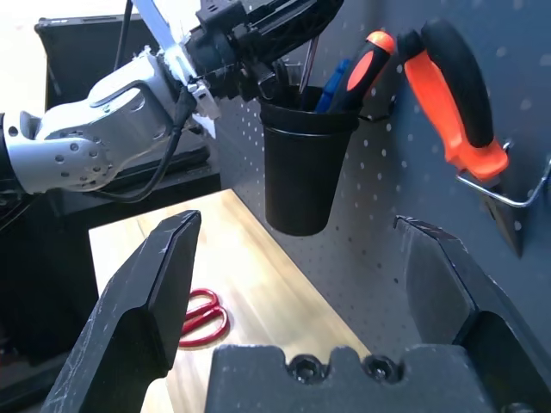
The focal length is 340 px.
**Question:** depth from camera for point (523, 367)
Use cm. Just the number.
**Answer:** 6.7

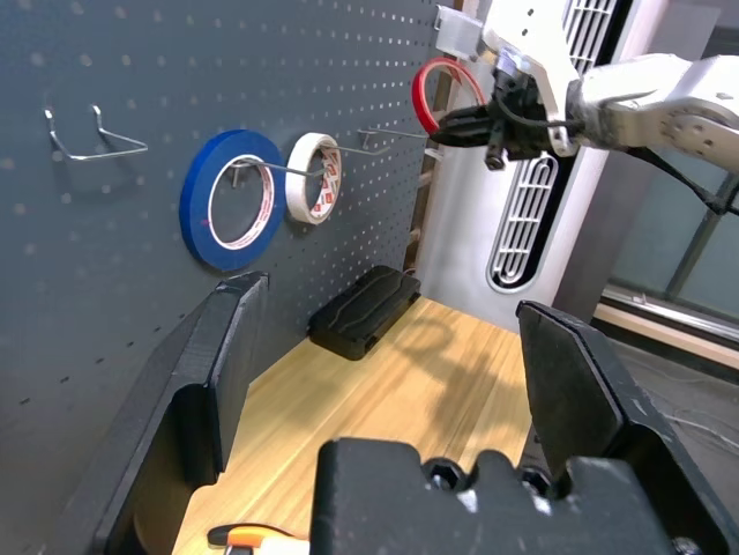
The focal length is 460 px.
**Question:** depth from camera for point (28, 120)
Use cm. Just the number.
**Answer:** 23.1

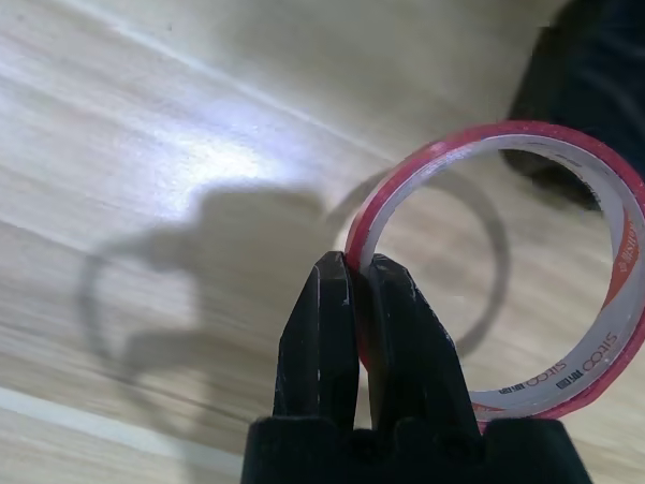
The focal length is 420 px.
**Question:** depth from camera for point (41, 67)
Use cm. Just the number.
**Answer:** 15.2

